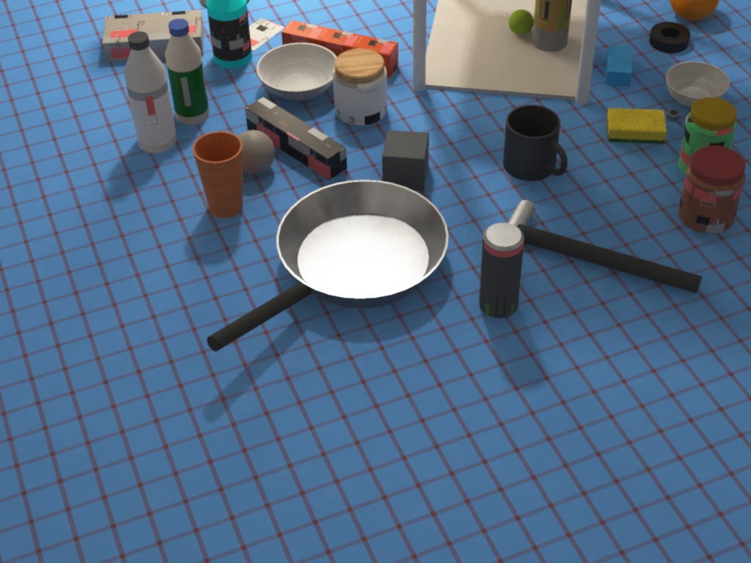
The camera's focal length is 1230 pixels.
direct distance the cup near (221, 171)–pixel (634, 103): 0.70 metres
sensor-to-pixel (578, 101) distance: 1.98 metres
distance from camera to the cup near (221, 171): 1.73 metres
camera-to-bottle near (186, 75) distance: 1.90 metres
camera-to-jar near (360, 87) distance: 1.90 metres
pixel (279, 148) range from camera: 1.91 metres
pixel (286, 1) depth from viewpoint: 2.21 metres
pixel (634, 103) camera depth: 1.98 metres
